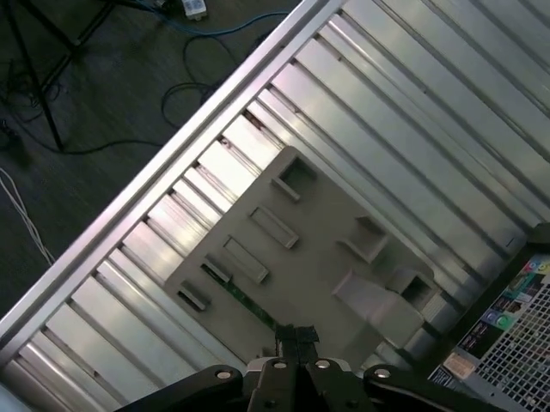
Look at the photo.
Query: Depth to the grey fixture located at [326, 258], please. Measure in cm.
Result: 36.4cm.
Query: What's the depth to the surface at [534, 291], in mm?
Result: 323mm.
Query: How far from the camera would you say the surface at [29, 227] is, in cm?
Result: 116.7cm.
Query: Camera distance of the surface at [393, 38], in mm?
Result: 383mm.
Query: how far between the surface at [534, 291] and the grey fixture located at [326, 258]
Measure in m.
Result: 0.200m.
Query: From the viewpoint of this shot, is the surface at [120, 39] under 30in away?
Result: No.
